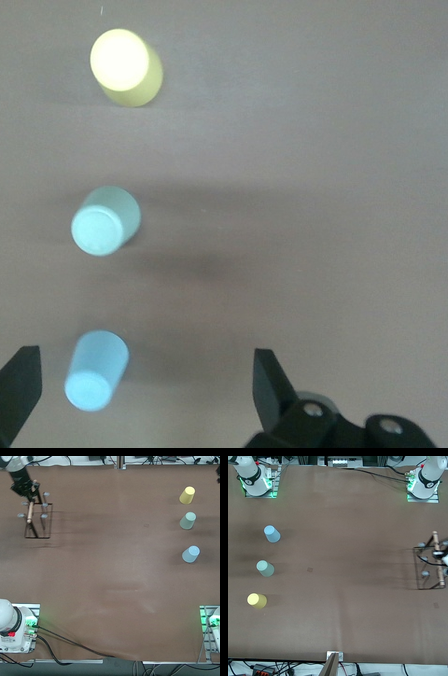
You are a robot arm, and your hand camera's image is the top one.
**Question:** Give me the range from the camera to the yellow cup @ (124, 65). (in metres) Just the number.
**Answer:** 0.345

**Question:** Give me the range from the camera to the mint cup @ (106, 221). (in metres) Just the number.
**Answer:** 0.382

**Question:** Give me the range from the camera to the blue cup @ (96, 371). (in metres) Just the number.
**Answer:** 0.438

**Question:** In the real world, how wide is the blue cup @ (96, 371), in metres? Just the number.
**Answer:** 0.068

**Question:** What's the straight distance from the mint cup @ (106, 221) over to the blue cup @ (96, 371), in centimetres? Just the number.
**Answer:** 19.1

